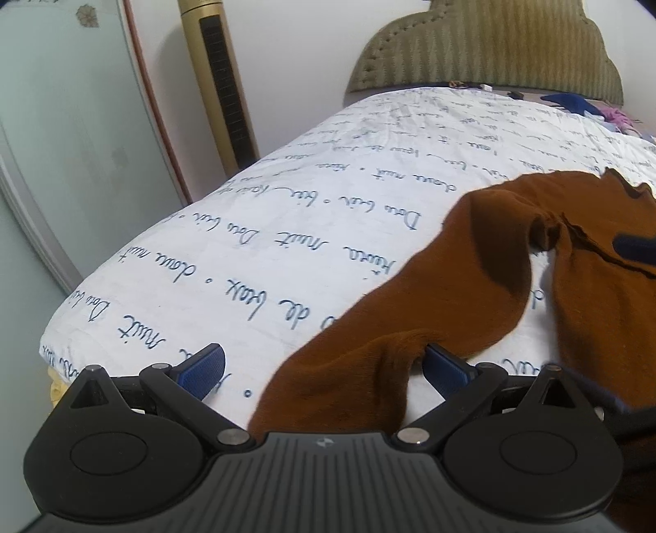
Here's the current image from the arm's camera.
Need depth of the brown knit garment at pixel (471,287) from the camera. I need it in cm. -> 19.7 centimeters
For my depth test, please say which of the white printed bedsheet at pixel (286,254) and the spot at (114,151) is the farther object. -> the spot at (114,151)
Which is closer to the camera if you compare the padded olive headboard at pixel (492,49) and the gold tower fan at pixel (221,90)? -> the gold tower fan
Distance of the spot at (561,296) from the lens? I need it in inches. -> 6.6 inches
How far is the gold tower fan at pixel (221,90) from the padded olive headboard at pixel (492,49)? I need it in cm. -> 111.0 centimeters
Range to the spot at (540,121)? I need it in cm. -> 45.5 centimeters
